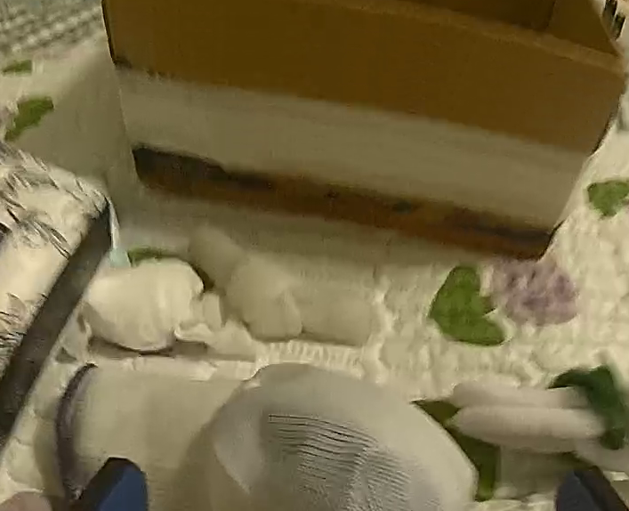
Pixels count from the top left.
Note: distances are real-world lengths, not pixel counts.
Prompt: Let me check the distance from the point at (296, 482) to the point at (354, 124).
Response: around 152 millimetres

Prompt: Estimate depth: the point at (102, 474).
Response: around 95 millimetres

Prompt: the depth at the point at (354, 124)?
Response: around 222 millimetres

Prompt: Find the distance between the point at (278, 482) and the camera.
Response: around 114 millimetres

